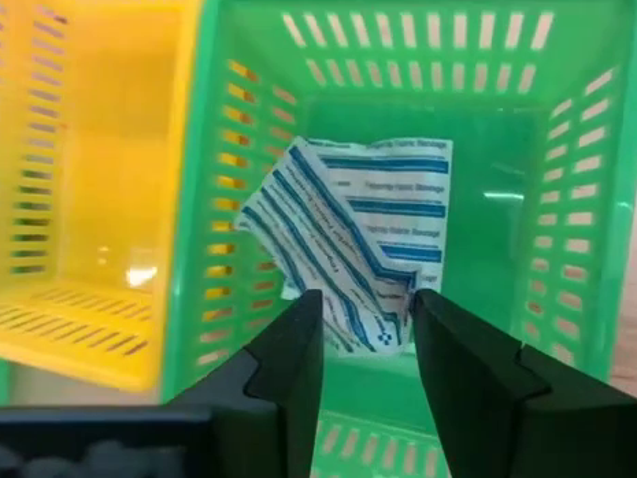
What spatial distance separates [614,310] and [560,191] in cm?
4.4

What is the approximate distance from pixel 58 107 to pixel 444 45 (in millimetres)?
173

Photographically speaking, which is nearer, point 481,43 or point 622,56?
point 622,56

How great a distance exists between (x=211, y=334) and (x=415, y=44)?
0.111 meters

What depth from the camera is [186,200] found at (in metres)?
0.131

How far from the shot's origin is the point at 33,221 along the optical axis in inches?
8.03

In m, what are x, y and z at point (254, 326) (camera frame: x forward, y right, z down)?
(0.167, -0.024, 0.032)

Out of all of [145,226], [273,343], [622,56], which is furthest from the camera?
[145,226]

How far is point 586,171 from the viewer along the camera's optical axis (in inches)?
4.44

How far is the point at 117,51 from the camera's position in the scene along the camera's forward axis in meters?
0.204

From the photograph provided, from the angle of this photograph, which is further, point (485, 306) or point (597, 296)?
point (485, 306)

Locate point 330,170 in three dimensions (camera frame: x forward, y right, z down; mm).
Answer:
(173, 5, -26)

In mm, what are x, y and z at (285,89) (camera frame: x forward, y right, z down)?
(165, -12, -55)

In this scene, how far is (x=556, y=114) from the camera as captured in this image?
0.457 feet

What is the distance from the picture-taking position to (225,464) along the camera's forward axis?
3.7 cm

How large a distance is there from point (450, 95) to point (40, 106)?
6.88 inches

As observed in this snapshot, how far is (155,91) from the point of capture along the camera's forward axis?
19.9cm

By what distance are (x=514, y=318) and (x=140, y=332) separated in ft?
0.448

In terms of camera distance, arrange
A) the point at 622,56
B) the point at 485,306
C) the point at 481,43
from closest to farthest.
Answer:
the point at 622,56 → the point at 481,43 → the point at 485,306

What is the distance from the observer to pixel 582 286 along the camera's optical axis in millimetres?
108

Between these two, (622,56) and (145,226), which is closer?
(622,56)

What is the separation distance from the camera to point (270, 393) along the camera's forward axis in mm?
61

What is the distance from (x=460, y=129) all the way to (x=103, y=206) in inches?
6.26
